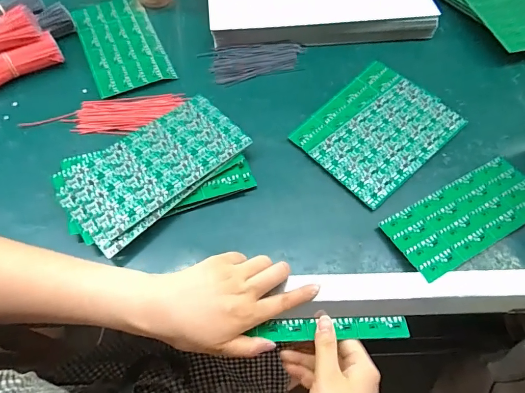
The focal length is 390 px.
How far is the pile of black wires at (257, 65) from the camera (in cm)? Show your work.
Edges: (198, 57), (298, 44)
True size ≈ 14.3 cm
Size in pixels = sqrt((298 - 198)^2 + (57 - 44)^2) = 101 px
Depth = focal length * true size / size in pixels = 390 * 14.3 / 101 = 55.2 cm
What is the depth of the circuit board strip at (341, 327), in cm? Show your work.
Edges: (247, 331), (408, 327)
True size ≈ 15.3 cm
Size in pixels = sqrt((408 - 247)^2 + (331 - 327)^2) = 161 px
Depth = focal length * true size / size in pixels = 390 * 15.3 / 161 = 37.1 cm
